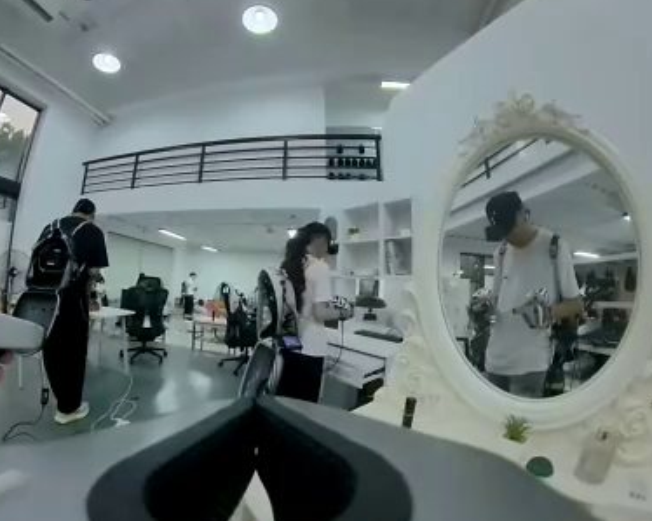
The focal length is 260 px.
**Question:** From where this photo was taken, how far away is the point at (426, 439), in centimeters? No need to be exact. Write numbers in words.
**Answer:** Seven centimetres

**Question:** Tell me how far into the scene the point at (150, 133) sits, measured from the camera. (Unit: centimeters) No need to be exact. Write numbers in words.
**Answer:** Four hundred twenty-two centimetres

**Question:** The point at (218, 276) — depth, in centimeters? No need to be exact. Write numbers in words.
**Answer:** Five hundred seven centimetres

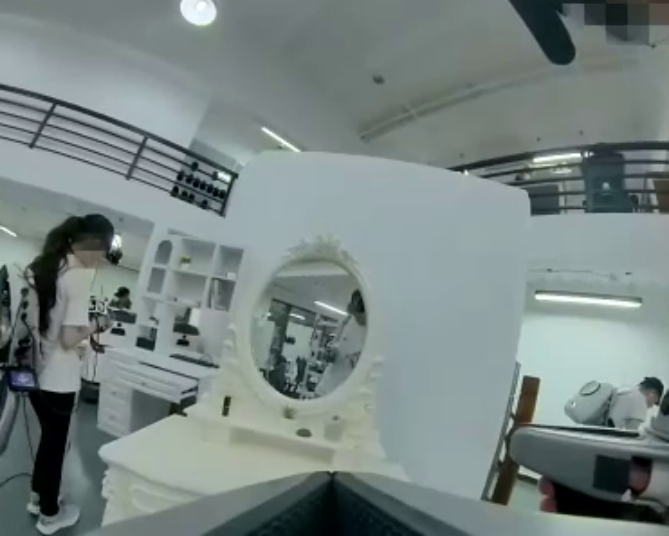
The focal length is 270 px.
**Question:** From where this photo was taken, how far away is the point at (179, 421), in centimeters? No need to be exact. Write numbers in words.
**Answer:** Eighty-seven centimetres

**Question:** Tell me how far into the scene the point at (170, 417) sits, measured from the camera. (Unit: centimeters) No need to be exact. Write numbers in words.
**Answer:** Eighty-eight centimetres

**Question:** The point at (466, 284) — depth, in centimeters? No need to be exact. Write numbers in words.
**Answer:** One hundred twelve centimetres

